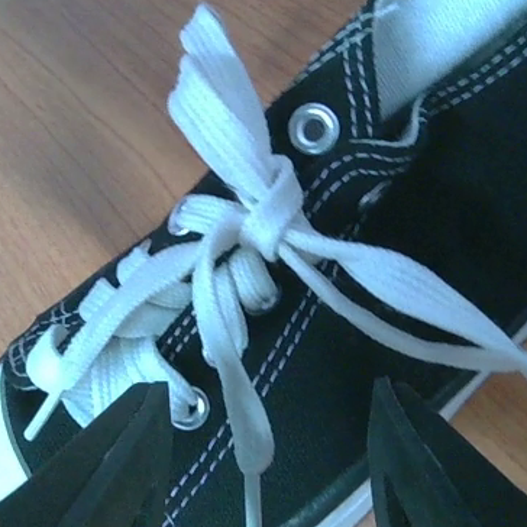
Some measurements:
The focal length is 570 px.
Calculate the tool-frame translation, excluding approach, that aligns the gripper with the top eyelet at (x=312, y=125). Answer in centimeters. right: 0.8, up: 4.0
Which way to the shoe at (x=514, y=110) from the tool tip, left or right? right
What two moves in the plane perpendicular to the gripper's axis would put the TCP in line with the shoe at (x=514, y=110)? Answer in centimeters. right: 4.8, up: 4.1
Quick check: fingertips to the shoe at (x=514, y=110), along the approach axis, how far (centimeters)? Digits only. 3.9
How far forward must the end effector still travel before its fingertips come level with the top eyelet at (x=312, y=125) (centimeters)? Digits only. 3.2
